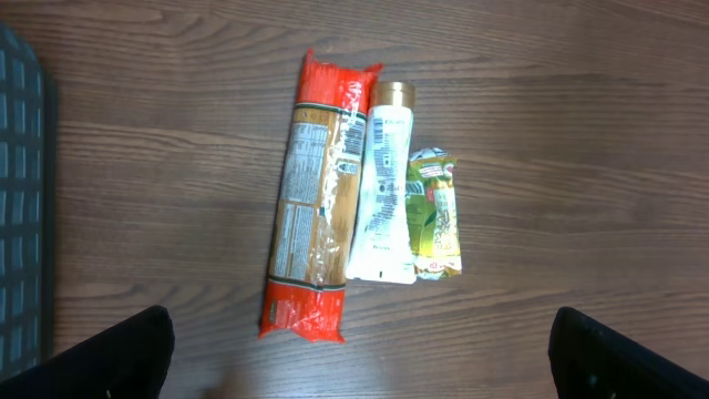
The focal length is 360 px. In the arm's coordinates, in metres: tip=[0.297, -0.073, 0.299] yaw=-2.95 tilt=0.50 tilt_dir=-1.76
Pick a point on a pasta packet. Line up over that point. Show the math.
Pasta packet: pixel (316, 212)
Where the gripper would land: (300, 236)
Error right in the image ≈ 0.016 m
Error up in the image ≈ 0.024 m
Image right, in the arm's axes = (cos(yaw), sin(yaw)) = (cos(-2.95), sin(-2.95)) = (-0.982, -0.190)
Image up, in the arm's axes = (-sin(yaw), cos(yaw)) = (0.190, -0.982)
Move = error right · image right + error up · image up = 0.016 · (-0.982, -0.190) + 0.024 · (0.190, -0.982) = (-0.011, -0.027) m
Target = tip + move = (0.297, -0.073) + (-0.011, -0.027) = (0.286, -0.100) m
Length of the move = √((-0.011)² + (-0.027)²) = 0.029 m
Lined up already (within 0.02 m)? 0.029 ≥ 0.02, so no
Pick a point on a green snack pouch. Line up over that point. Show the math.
Green snack pouch: pixel (432, 216)
Where the gripper would land: (300, 236)
Error right in the image ≈ 0.135 m
Error up in the image ≈ 0.021 m
Image right, in the arm's axes = (cos(yaw), sin(yaw)) = (cos(-2.95), sin(-2.95)) = (-0.982, -0.190)
Image up, in the arm's axes = (-sin(yaw), cos(yaw)) = (0.190, -0.982)
Move = error right · image right + error up · image up = 0.135 · (-0.982, -0.190) + 0.021 · (0.190, -0.982) = (-0.129, -0.046) m
Target = tip + move = (0.297, -0.073) + (-0.129, -0.046) = (0.168, -0.119) m
Length of the move = √((-0.129)² + (-0.046)²) = 0.137 m
Lined up already (within 0.02 m)? 0.137 ≥ 0.02, so no
